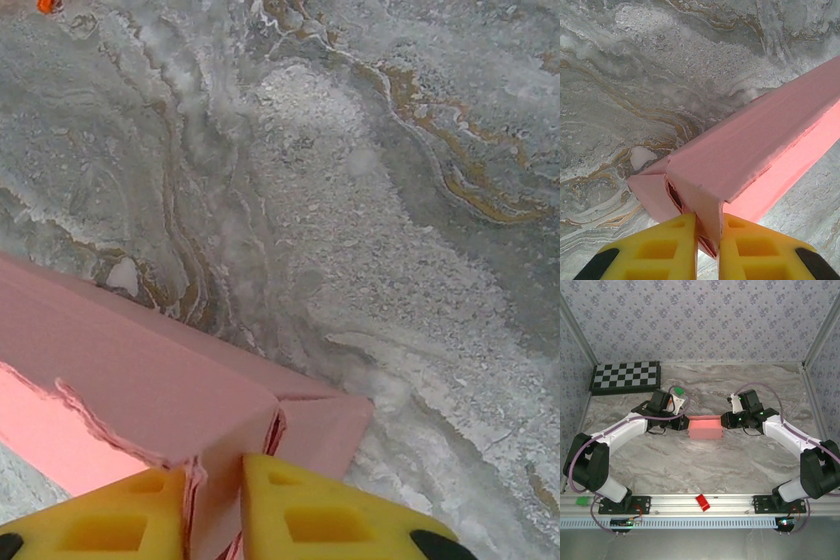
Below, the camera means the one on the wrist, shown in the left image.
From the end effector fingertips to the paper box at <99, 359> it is 3.3 cm.
